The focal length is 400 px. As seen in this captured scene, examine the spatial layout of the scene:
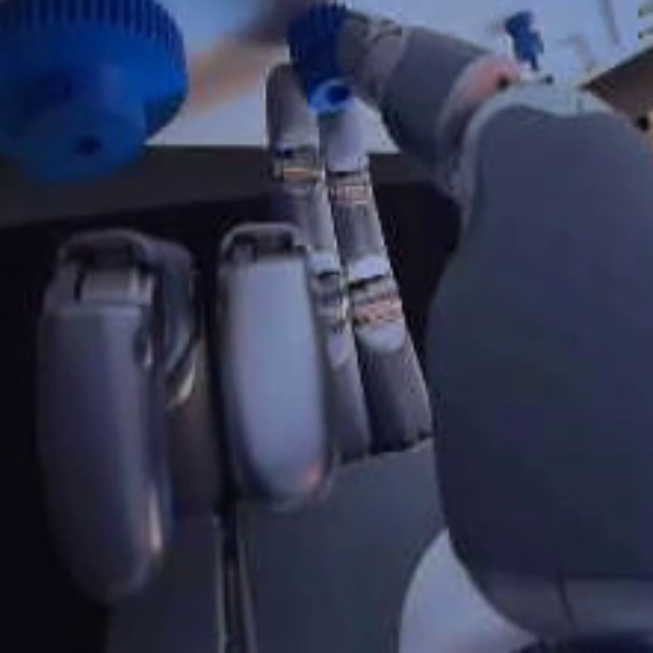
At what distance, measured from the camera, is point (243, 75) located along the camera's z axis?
12.8 centimetres

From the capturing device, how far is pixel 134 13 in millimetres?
79

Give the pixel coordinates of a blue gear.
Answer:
(75, 66)

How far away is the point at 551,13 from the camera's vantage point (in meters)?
0.130

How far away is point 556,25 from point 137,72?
17.5 cm

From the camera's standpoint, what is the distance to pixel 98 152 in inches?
3.91

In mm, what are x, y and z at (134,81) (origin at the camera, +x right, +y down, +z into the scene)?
(-51, -45, 89)

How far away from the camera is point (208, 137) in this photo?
16.6cm

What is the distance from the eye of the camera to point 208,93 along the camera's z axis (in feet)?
0.433

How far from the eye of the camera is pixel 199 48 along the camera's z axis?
0.107 metres

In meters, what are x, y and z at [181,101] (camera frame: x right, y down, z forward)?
(-0.044, -0.049, 0.106)

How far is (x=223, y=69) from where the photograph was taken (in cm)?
12.1
